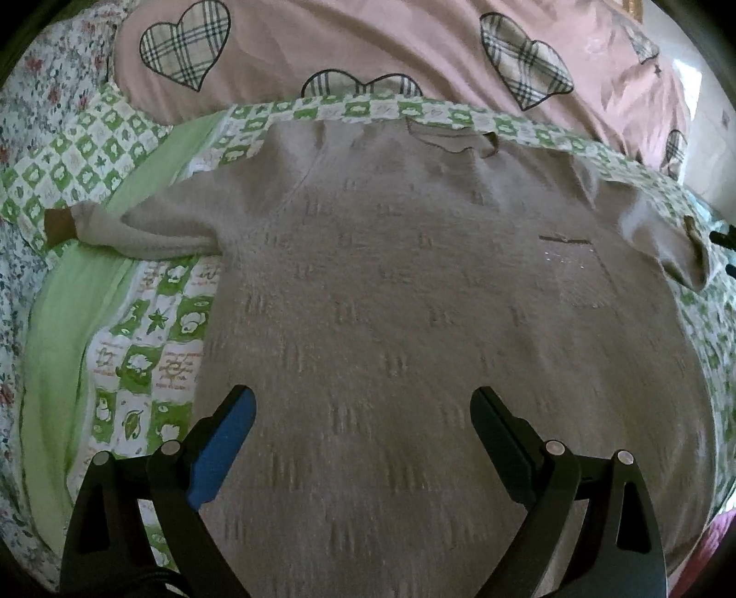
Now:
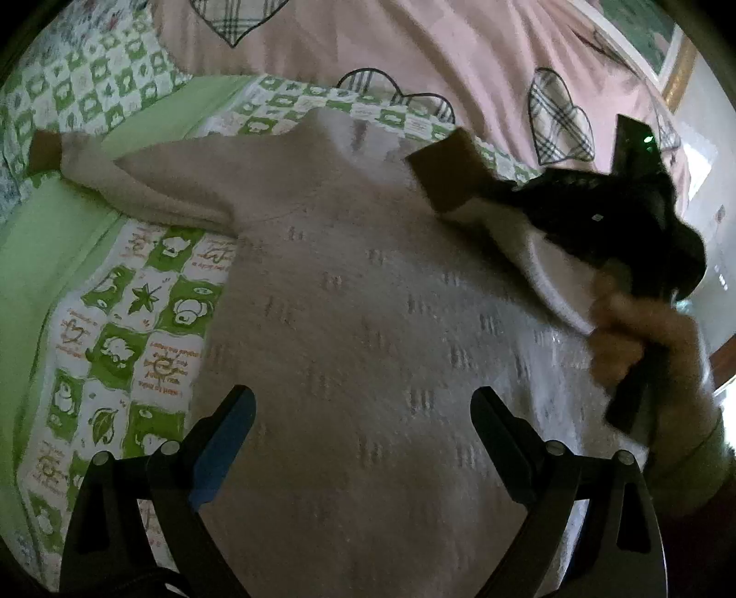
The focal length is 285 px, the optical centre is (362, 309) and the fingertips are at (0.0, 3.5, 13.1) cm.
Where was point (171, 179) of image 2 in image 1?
[167, 221]
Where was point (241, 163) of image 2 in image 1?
[221, 191]
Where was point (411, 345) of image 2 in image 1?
[384, 311]
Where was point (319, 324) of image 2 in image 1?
[293, 309]
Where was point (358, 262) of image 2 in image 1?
[328, 248]
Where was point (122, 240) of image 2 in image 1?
[137, 279]
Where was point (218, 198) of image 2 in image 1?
[205, 226]
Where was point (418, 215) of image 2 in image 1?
[387, 191]
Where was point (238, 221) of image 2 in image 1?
[221, 241]
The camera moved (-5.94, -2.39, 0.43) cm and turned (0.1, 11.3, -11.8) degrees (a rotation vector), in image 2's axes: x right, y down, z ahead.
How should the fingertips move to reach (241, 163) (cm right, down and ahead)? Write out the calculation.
Same point in image 1: (221, 191)
Lens distortion: large, but it has little effect on this depth
Corrected for the turn = (221, 191) rotated by (-0.1, -11.3, 11.8) degrees = (175, 142)
Disparity in x = 175 - 241 = -66 px
Pixels from centre = 175 - 362 = -187 px
Depth = (focal length * move right - pixels from centre * move ahead) / disparity = (285 * (-5.94) - (-187) * 0.43) / (-66) = (-1692.9 - (-80.41)) / (-66) = -1612.49 / (-66) = 24.4 cm
Right of the camera ~ -12.3 cm
Down from the camera ~ -14.9 cm
From the fingertips = (right, down, depth) - fingertips = (-12.3, -14.9, 24.4) - (0.0, 3.5, 13.1) = (-12.3, -18.4, 11.3) cm
If I closed now, would that point be between the fingertips? no
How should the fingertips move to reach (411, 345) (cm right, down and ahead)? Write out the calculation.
Same point in image 1: (384, 311)
Lens distortion: small
Corrected for the turn = (384, 311) rotated by (-0.1, -11.3, 11.8) degrees = (327, 310)
Disparity in x = 327 - 411 = -84 px
Pixels from centre = 327 - 362 = -35 px
Depth = (focal length * move right - pixels from centre * move ahead) / disparity = (285 * (-5.94) - (-35) * 0.43) / (-84) = (-1692.9 - (-15.05)) / (-84) = -1677.85 / (-84) = 20.0 cm
Right of the camera = (x - centre x) * depth / focal length = (411 - 362) * 20.0 / 285 = 3.4 cm
Down from the camera = (y - centre y) * depth / focal length = (345 - 309) * 20.0 / 285 = 2.5 cm
From the fingertips = (right, down, depth) - fingertips = (3.4, 2.5, 20.0) - (0.0, 3.5, 13.1) = (3.4, -1.0, 6.9) cm
If I closed now, would that point be between the fingertips? no
